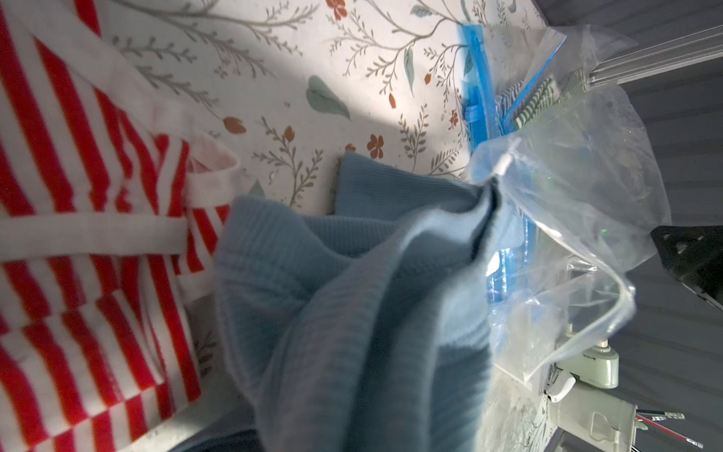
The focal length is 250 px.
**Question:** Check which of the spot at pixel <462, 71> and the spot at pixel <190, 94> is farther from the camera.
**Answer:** the spot at pixel <462, 71>

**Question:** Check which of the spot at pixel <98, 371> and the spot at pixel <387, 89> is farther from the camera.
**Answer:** the spot at pixel <387, 89>

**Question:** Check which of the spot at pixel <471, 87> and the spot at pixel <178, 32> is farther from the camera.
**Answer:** the spot at pixel <471, 87>

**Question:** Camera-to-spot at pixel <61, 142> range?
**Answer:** Looks like 7.8 cm.

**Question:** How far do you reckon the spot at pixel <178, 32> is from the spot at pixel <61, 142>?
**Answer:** It comes to 6.0 cm.

